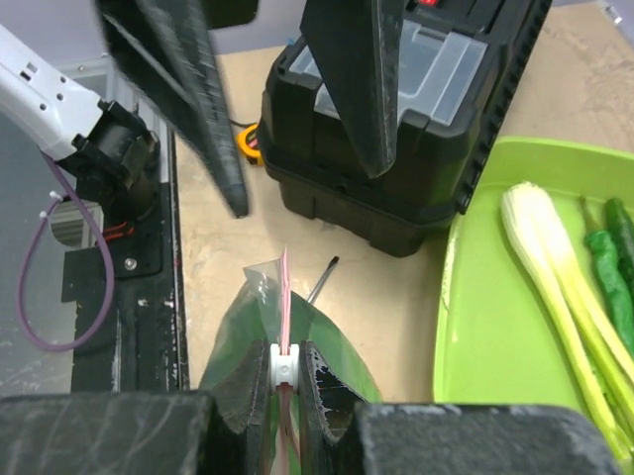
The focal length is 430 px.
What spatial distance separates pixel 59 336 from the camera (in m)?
0.452

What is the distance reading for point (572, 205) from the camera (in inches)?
21.09

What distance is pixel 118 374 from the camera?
1.428 ft

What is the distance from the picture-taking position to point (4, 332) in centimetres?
45.2

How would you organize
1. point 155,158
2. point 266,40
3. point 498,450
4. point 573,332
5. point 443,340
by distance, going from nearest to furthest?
point 498,450 < point 443,340 < point 573,332 < point 155,158 < point 266,40

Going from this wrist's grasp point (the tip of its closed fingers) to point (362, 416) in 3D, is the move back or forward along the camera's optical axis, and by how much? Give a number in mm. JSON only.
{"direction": "back", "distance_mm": 106}

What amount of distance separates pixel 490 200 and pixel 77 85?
1.553 ft

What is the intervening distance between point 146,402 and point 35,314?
0.533 meters

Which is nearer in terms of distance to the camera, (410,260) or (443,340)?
(443,340)

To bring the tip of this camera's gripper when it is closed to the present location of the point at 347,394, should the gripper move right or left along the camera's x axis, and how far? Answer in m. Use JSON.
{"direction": "right", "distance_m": 0.017}

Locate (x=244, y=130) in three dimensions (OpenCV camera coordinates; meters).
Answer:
(-0.103, -0.151, 0.603)

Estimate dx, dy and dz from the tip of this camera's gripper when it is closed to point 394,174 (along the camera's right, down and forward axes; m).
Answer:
(0.077, -0.092, 0.232)

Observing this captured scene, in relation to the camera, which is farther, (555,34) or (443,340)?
(555,34)

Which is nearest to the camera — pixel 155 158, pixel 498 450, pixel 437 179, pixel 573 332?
pixel 498 450

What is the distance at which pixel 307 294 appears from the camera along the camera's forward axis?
1.602 feet

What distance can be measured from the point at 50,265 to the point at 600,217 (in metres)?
0.658

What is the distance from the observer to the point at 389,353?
0.458 meters

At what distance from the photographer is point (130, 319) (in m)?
0.466

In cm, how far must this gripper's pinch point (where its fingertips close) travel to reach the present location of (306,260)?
36.3

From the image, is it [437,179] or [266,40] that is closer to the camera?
[437,179]

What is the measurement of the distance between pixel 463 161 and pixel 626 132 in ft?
1.303

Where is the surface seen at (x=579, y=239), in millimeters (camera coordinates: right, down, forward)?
(305, 3, 516)

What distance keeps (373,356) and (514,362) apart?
143mm

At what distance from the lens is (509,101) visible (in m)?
0.481

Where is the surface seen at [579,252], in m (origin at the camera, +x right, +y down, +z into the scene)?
(0.300, 0.018, 0.508)

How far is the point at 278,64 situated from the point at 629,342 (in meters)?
0.437

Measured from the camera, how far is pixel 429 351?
460 mm
